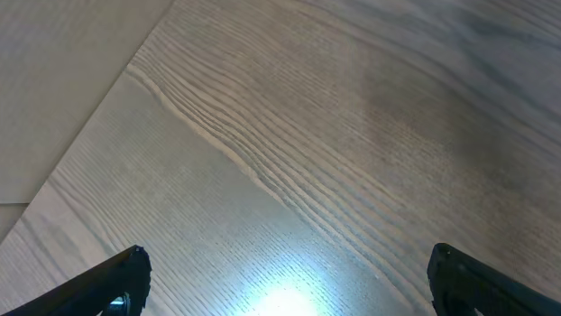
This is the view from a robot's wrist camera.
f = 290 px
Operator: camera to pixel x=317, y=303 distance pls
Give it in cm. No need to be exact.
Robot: The camera is 30 cm from pixel x=317, y=303.
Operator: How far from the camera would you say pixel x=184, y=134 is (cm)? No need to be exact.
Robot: The camera is 37 cm from pixel x=184, y=134.
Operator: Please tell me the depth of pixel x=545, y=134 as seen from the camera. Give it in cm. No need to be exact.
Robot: Roughly 27 cm.
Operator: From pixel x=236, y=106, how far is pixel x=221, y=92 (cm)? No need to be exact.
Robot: Just about 3 cm.
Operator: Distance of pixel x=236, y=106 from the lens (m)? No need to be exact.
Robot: Around 0.36 m.
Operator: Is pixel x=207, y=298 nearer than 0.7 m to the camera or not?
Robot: Yep
